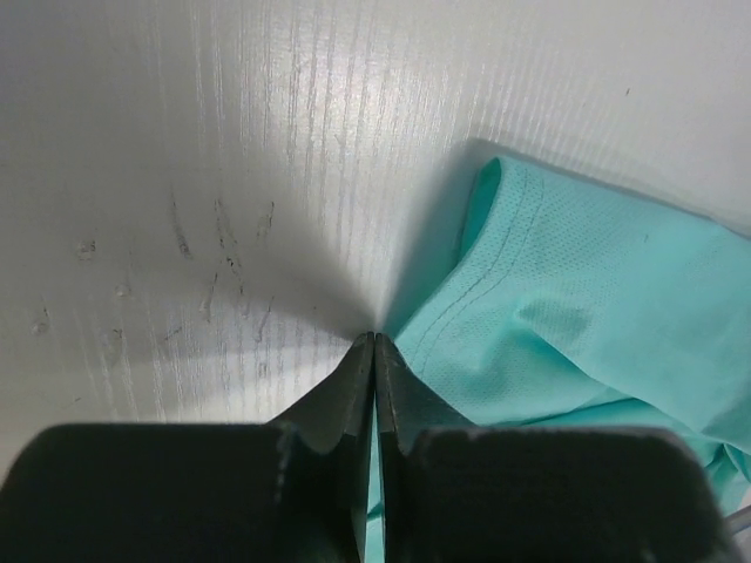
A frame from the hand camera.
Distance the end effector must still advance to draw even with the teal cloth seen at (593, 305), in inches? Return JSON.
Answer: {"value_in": 0.7}
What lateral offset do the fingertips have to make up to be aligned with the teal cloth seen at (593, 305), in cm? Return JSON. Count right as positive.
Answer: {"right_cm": 8.0}
